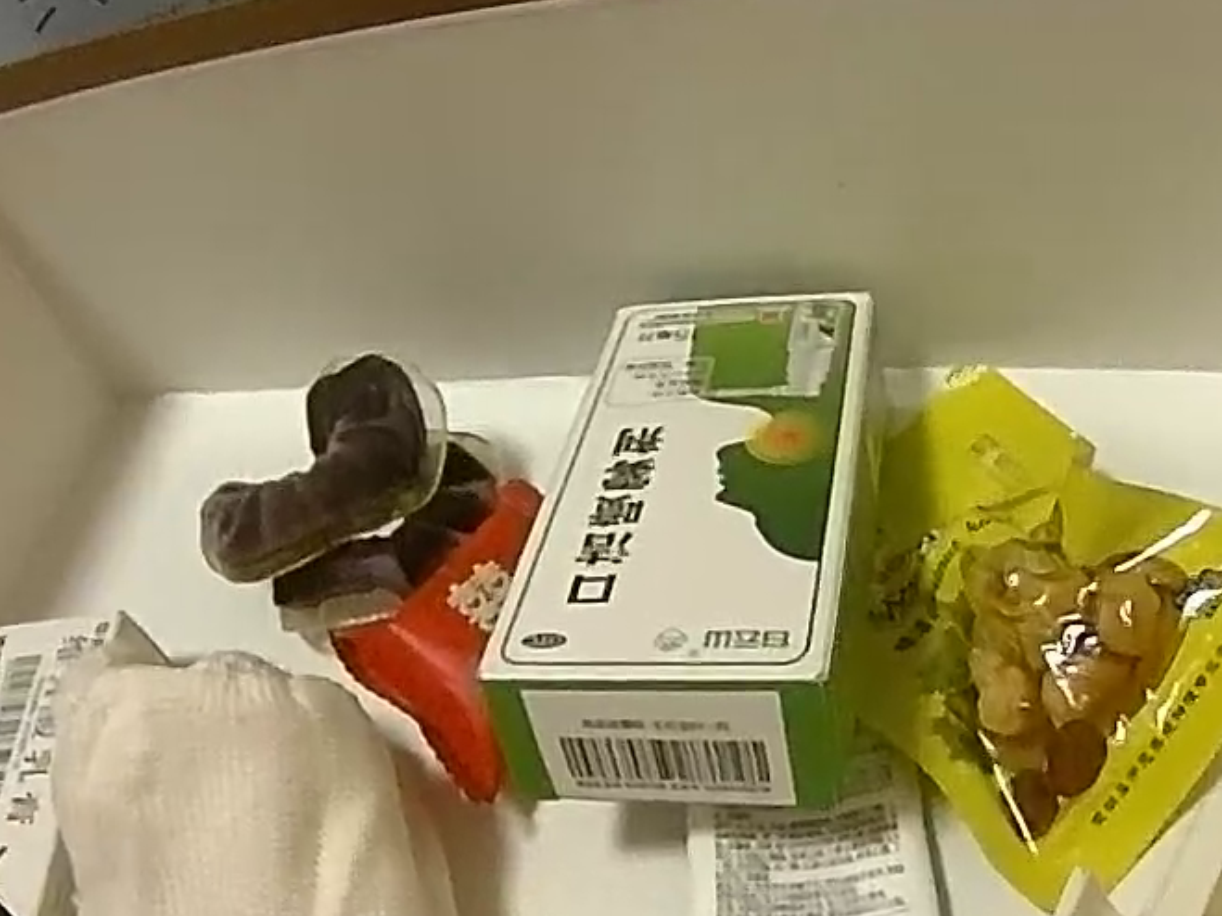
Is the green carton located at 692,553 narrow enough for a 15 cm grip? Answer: Yes.
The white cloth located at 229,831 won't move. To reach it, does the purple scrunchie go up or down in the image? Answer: Down.
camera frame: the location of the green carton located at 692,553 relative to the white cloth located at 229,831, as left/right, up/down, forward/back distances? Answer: 7.9 cm to the right; 4.7 cm up; 0.1 cm forward.
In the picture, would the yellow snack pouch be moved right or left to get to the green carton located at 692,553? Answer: Left.
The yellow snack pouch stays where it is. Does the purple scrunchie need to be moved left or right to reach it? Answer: Right.
